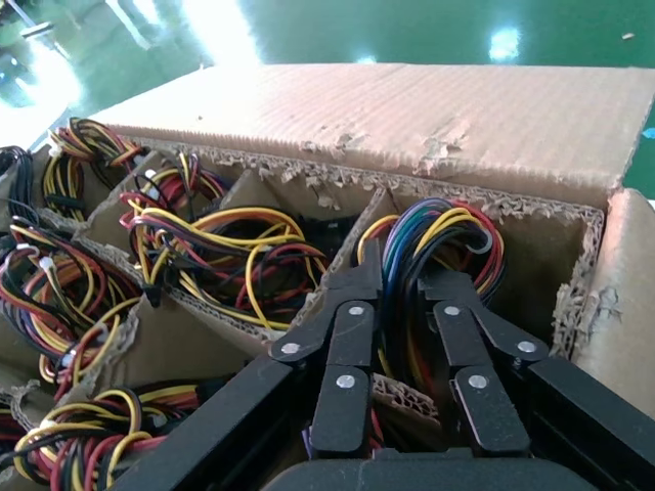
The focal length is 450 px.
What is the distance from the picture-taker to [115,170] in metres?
0.324

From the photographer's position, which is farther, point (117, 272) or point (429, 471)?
point (117, 272)

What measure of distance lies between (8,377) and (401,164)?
227 mm

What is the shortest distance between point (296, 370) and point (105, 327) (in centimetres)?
17.1

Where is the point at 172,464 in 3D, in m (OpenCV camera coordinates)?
(-0.024, 0.035, 0.072)

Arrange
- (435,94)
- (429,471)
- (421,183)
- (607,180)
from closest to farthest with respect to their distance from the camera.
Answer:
(429,471), (607,180), (421,183), (435,94)

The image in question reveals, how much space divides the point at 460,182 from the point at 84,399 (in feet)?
0.600

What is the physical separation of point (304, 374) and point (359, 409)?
20mm

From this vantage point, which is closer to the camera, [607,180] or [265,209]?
[607,180]

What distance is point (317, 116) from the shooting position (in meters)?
0.247

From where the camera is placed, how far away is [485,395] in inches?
3.21

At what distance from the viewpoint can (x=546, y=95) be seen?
211mm

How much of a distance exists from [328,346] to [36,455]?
126 millimetres

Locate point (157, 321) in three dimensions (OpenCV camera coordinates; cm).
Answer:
(-8.1, 3.7, 22.1)

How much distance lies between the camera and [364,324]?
10.6 cm

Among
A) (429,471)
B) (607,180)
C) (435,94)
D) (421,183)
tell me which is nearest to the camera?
(429,471)

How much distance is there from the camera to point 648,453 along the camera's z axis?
6.7cm

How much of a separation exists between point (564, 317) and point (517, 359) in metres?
0.046

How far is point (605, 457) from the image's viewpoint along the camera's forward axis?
7.4cm

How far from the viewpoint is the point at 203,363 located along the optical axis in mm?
245

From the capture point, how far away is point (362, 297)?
120 mm

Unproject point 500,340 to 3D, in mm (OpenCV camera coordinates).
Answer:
(40, 22, 100)

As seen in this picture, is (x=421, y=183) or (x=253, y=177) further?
(x=253, y=177)
